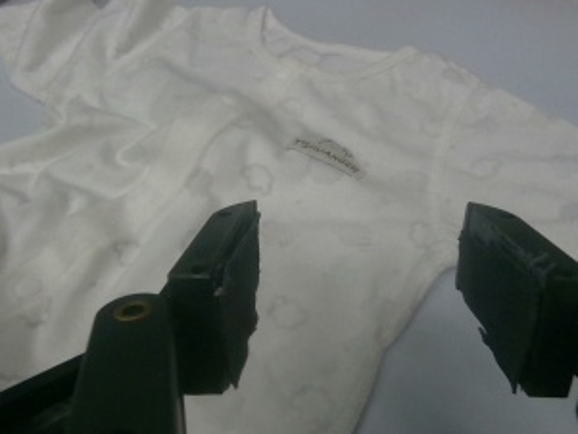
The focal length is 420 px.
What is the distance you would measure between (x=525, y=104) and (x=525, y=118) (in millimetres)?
12

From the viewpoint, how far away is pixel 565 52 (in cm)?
25.0

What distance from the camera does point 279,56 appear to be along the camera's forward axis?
27.8cm

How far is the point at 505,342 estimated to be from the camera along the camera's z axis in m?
0.077

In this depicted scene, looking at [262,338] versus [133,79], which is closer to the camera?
[262,338]

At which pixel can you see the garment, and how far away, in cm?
(200, 164), 20.2 cm

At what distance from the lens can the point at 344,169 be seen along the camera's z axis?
20.5 centimetres

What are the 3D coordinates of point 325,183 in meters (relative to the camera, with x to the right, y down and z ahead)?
(0.018, -0.016, 0.200)

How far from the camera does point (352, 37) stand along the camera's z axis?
0.287 m

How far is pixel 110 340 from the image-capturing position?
6.3cm

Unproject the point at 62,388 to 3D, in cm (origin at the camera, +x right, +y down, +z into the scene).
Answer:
(-3.4, 2.6, 6.6)

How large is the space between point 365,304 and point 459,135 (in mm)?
111

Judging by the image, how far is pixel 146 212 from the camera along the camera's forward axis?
201mm

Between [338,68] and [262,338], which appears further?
[338,68]

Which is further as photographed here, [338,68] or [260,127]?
[338,68]

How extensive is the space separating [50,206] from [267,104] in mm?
126

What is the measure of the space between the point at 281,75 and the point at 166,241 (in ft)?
0.441

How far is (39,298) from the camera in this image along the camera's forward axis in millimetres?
175
